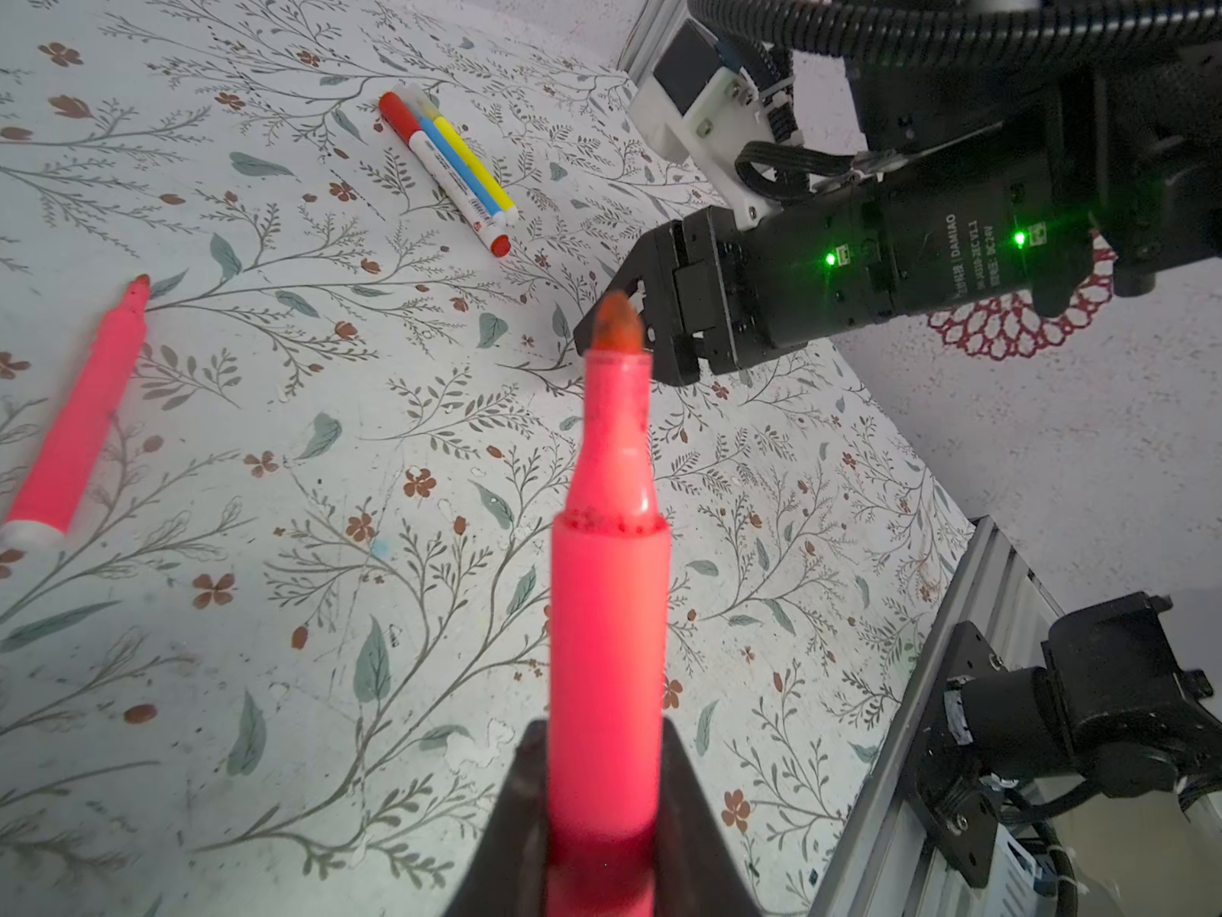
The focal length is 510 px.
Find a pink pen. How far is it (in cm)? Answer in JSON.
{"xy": [49, 498], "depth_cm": 17.8}
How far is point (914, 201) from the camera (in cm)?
18.5
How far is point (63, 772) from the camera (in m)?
0.159
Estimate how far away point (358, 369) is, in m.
0.278
